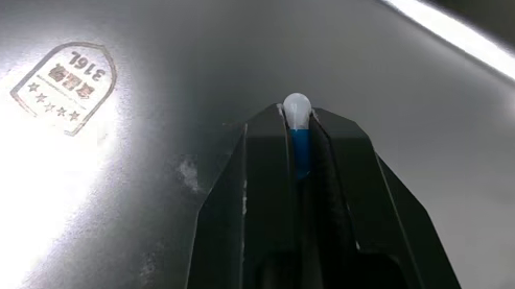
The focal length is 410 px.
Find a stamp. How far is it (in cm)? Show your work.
Pixel: (63, 92)
Edges: (39, 117), (102, 47)
Apparent size = √((102 - 39)² + (117 - 47)²) = 94 px
Physical size ≈ 2.4 cm
Distance from the camera = focal length × physical size / apparent size = 410 × 2.4 / 94 = 10.5 cm
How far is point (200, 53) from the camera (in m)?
0.112
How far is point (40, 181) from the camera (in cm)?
9.4
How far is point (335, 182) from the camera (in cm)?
6.9
